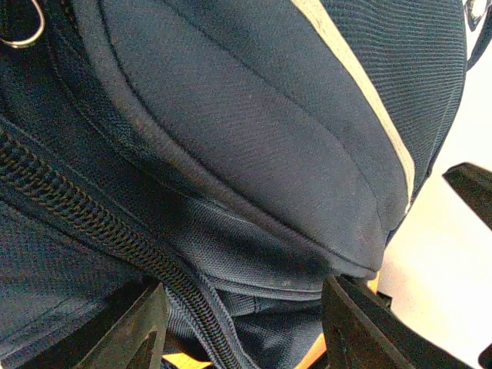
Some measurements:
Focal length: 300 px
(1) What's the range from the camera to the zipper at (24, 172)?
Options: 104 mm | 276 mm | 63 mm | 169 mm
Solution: 63 mm
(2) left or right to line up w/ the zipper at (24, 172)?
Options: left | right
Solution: left
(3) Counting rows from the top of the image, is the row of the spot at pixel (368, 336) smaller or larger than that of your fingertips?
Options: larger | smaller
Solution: larger
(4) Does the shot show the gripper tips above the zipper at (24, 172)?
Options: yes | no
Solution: no
